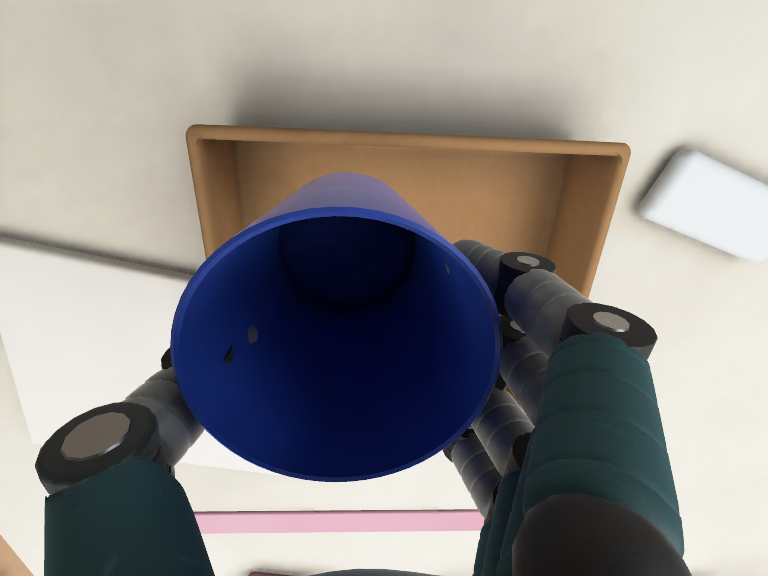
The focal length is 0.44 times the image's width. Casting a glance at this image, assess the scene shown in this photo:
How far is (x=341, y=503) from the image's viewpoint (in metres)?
0.511

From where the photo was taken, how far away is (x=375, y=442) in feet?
0.392

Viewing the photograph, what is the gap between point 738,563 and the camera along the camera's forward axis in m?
0.631

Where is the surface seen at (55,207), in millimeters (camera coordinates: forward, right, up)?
(303, -277, 68)

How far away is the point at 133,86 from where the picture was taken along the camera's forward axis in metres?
0.264

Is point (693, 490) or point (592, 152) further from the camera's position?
point (693, 490)

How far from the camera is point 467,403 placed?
0.349 ft

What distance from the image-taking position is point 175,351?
8.6 centimetres

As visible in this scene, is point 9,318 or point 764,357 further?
point 764,357

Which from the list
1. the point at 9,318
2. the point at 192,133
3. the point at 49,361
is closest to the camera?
the point at 192,133

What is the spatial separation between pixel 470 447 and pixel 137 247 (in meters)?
0.331

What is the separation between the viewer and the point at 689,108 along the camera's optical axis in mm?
283

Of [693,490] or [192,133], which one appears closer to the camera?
[192,133]

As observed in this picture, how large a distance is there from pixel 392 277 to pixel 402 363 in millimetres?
59

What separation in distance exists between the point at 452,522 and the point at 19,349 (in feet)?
1.875

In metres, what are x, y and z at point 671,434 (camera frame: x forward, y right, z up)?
(0.465, 0.372, -0.190)

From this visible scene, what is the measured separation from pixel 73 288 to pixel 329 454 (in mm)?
337

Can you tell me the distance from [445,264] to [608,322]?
0.192 ft

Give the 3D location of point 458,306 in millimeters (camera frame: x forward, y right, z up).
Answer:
(123, 25, -6)

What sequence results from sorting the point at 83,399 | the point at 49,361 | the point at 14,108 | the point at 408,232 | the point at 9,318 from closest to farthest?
the point at 408,232 → the point at 14,108 → the point at 9,318 → the point at 49,361 → the point at 83,399

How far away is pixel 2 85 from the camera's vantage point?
0.261m

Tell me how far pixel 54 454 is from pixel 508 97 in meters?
0.316

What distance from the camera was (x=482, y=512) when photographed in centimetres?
11.9
